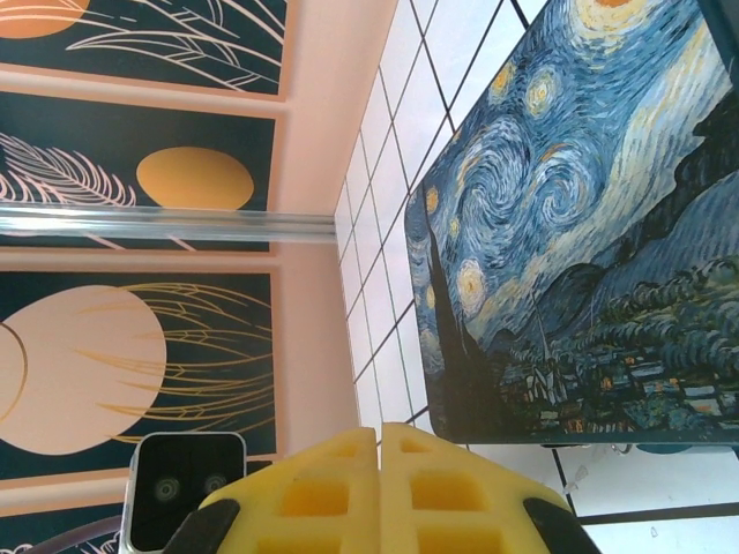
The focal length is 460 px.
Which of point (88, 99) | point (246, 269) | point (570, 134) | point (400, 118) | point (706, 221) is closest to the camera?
point (706, 221)

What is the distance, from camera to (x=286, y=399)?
2.314ft

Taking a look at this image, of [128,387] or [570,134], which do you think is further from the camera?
[128,387]

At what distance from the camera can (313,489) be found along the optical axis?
2.82 inches

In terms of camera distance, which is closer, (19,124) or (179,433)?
(179,433)

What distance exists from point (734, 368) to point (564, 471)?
177 mm

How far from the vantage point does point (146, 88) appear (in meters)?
0.580

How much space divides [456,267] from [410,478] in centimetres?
13.7

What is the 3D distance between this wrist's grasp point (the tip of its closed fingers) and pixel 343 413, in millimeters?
634

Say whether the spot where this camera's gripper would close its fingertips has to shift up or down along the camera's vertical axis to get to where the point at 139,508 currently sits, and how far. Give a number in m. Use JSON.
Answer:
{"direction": "down", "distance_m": 0.052}

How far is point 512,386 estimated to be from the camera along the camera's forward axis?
0.157 meters

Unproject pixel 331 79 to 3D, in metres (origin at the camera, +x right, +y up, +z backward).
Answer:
(-0.049, 0.268, -0.600)

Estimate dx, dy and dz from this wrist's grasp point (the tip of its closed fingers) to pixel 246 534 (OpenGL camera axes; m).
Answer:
(-0.018, 0.003, 0.036)

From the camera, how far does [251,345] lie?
739 mm

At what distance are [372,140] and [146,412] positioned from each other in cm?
49.7

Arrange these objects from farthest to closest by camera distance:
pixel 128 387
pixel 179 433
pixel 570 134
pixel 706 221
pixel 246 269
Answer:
pixel 246 269, pixel 128 387, pixel 179 433, pixel 570 134, pixel 706 221

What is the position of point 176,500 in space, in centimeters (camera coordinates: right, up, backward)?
(-7.6, -8.6, -17.8)

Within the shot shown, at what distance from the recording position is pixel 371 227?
0.583 m

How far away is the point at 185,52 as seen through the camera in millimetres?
546

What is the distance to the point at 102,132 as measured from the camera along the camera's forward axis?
2.062 ft

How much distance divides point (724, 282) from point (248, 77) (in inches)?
23.96

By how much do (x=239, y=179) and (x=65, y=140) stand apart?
0.244 metres

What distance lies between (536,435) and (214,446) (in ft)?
0.426

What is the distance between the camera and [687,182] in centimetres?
9.6

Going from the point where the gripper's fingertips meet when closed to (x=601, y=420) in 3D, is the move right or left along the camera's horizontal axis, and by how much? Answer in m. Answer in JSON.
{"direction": "right", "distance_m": 0.059}

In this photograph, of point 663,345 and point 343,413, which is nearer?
point 663,345

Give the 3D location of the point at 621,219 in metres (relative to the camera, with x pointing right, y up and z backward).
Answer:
(0.063, 0.015, -0.113)
